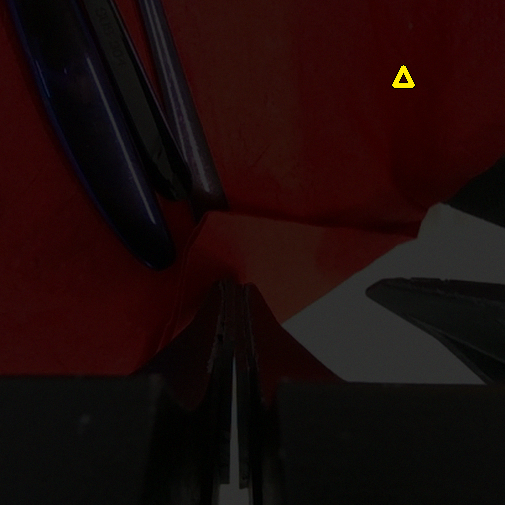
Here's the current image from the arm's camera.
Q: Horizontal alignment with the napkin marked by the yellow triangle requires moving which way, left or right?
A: right
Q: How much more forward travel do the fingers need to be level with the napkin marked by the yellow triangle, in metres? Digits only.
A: 0.048
